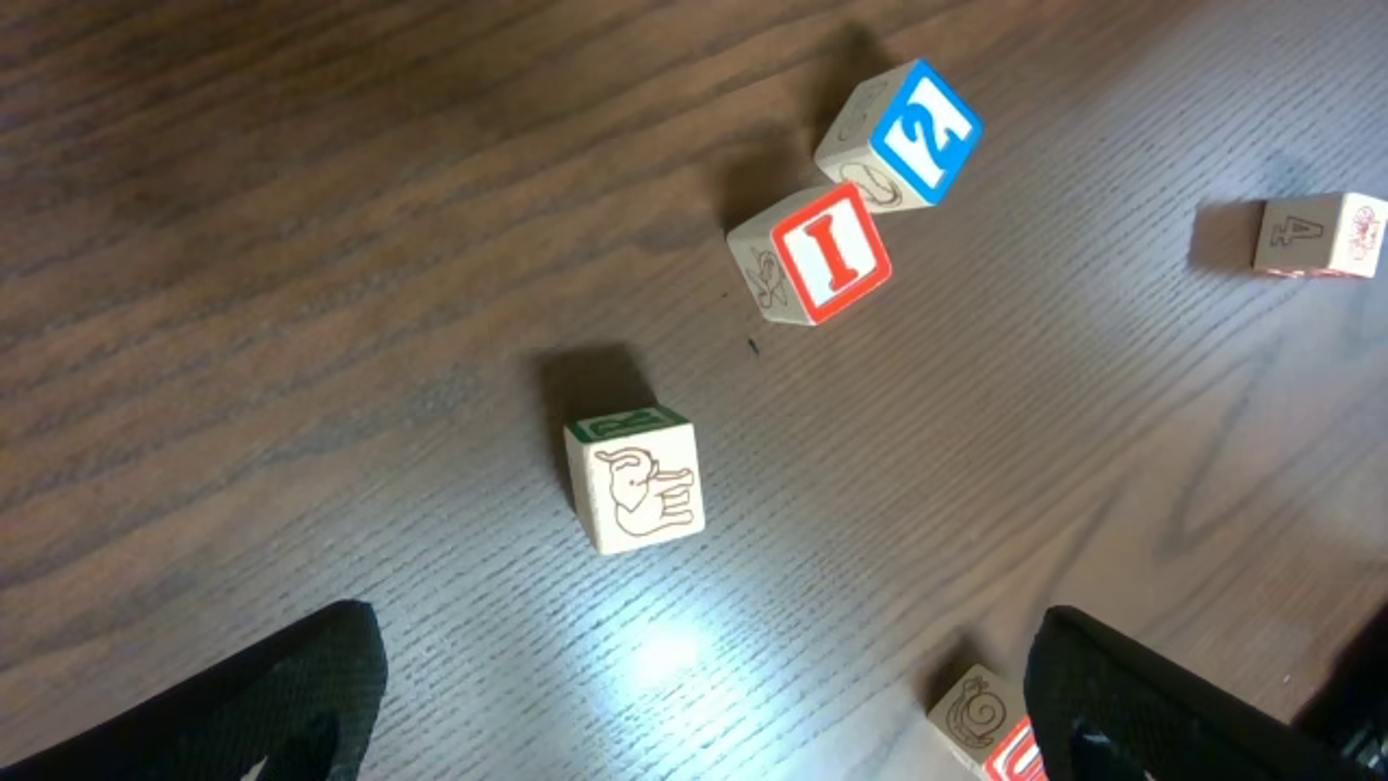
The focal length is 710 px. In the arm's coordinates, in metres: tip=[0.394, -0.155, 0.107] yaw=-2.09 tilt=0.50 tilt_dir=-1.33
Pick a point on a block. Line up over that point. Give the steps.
Block: at (634, 456)
Going straight down, the gripper lands at: (546, 462)
Error right in the picture: about 0.017 m
Error up in the picture: about 0.006 m
Picture right, in the arm's axes = (cos(yaw), sin(yaw)) = (cos(-2.09), sin(-2.09)) = (-0.496, -0.868)
Picture up, in the arm's axes = (-sin(yaw), cos(yaw)) = (0.868, -0.496)
Move = error right * picture right + error up * picture up = 0.017 * (-0.496, -0.868) + 0.006 * (0.868, -0.496) = (-0.003, -0.018) m
Target = tip + move = (0.394, -0.155) + (-0.003, -0.018) = (0.391, -0.173) m
Distance to move = sqrt((-0.003)^2 + (-0.018)^2) = 0.018 m
Lined up already (within 0.02 m)? 0.018 < 0.02, so yes
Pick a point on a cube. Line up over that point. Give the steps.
Cube: at (807, 248)
Going straight down, the gripper lands at: (546, 462)
Error right in the picture: about 0.065 m
Error up in the picture: about 0.060 m
Picture right, in the arm's axes = (cos(yaw), sin(yaw)) = (cos(-2.09), sin(-2.09)) = (-0.496, -0.868)
Picture up, in the arm's axes = (-sin(yaw), cos(yaw)) = (0.868, -0.496)
Move = error right * picture right + error up * picture up = 0.065 * (-0.496, -0.868) + 0.060 * (0.868, -0.496) = (0.020, -0.086) m
Target = tip + move = (0.394, -0.155) + (0.020, -0.086) = (0.414, -0.241) m
Distance to move = sqrt(0.020^2 + (-0.086)^2) = 0.088 m
Lined up already (within 0.02 m)? 0.088 >= 0.02, so no
